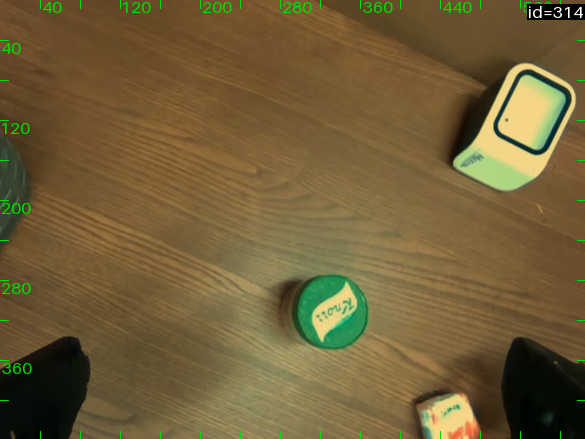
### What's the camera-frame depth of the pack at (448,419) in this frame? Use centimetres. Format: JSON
{"value_cm": 40.9}

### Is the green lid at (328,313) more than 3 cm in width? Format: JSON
{"value": true}

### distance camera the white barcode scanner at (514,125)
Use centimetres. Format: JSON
{"value_cm": 45.0}

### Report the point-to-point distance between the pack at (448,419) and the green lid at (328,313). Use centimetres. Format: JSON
{"value_cm": 19.3}

